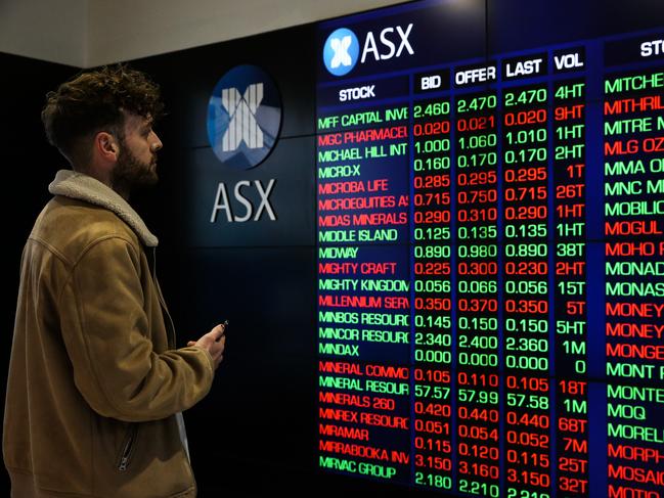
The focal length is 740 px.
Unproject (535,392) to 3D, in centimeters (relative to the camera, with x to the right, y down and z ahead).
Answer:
(73, 52, 265)

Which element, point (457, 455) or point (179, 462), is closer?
point (179, 462)

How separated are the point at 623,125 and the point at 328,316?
141cm

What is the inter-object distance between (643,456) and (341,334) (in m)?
1.25

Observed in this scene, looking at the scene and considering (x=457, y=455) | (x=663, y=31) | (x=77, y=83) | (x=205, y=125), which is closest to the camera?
(x=77, y=83)

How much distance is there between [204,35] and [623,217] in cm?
228

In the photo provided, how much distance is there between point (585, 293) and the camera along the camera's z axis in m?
2.54

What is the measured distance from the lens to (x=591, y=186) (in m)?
2.53

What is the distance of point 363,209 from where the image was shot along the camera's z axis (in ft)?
10.1

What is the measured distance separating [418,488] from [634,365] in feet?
3.24

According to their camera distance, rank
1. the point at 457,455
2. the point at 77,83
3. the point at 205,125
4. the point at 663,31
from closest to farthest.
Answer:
1. the point at 77,83
2. the point at 663,31
3. the point at 457,455
4. the point at 205,125

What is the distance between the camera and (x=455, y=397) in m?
2.83

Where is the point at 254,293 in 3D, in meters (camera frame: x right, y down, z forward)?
(-0.36, 0.21, 3.44)

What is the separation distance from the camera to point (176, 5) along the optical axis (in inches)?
151

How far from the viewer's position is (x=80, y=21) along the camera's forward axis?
4.23 metres

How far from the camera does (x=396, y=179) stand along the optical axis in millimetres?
2977

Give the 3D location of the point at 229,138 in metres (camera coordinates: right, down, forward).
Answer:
(-0.49, -0.53, 3.52)

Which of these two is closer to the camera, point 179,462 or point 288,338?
point 179,462

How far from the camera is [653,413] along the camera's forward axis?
2414 mm

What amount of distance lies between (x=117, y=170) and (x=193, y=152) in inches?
81.5

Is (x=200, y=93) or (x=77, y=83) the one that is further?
(x=200, y=93)

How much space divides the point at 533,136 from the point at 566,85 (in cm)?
21

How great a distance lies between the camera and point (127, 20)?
13.4 ft
